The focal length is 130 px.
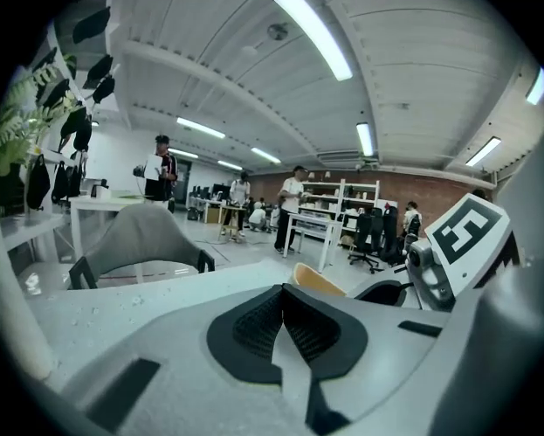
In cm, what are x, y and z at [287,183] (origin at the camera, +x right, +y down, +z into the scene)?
(28.5, -62.3, 235.3)

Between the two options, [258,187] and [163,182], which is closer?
[163,182]

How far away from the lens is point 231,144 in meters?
4.128

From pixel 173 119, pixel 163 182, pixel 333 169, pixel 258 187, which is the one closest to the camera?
pixel 163 182

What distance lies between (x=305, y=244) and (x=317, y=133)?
2.827 metres

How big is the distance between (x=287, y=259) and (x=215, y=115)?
360.4cm

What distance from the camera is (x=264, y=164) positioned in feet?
17.410

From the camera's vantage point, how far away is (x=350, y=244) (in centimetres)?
321.0

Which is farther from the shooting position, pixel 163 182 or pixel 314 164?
pixel 314 164

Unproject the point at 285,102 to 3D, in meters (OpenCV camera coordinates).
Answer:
(0.229, -2.187, 2.033)

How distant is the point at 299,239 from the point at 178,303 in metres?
3.485

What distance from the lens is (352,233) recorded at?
346.6 centimetres

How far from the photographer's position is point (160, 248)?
50.5 cm

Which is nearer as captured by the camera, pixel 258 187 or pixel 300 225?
pixel 300 225

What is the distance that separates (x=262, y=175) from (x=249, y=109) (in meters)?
3.349

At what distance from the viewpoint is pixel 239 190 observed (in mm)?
2919

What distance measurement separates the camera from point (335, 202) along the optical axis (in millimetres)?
3770

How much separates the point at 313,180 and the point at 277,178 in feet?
5.289

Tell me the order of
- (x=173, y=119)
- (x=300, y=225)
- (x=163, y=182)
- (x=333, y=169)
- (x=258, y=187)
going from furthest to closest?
(x=258, y=187)
(x=333, y=169)
(x=173, y=119)
(x=300, y=225)
(x=163, y=182)

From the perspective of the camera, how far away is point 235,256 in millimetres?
2045

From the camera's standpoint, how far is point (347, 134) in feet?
8.269

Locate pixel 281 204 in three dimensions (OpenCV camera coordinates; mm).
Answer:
(176, -258, 2413)

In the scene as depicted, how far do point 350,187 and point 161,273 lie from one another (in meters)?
4.270
